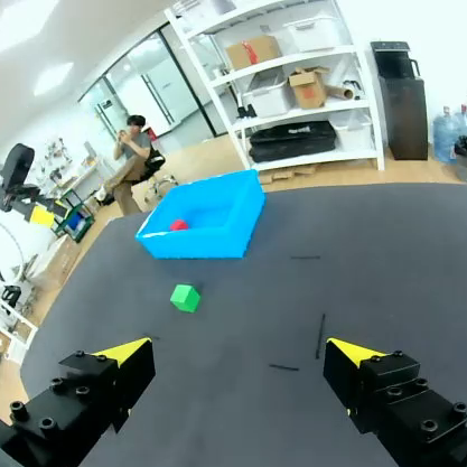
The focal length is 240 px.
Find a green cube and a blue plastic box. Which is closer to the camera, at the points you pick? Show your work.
Green cube: pixel (186, 297), depth ≈ 34.5 cm
Blue plastic box: pixel (221, 207), depth ≈ 51.8 cm
Comparison: 34.5 < 51.8
Closer: green cube
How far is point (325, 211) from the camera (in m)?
0.393
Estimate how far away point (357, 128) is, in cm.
135.3
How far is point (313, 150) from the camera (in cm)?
164.4
